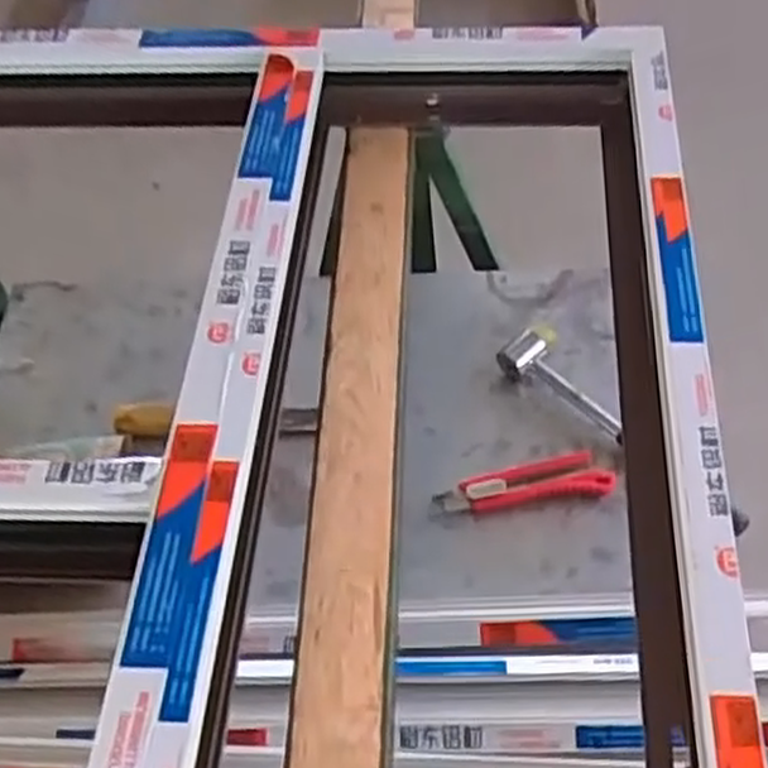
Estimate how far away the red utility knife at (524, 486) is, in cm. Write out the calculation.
Edges: (432, 499), (616, 473)
Real size parallel to the image plane: about 16.2 cm
Apparent size = sqrt((616 - 432)^2 + (499 - 473)^2) = 186 px
Focal length: about 970 px
Distance = focal length * real size / apparent size = 970 * 16.2 / 186 = 84.5 cm
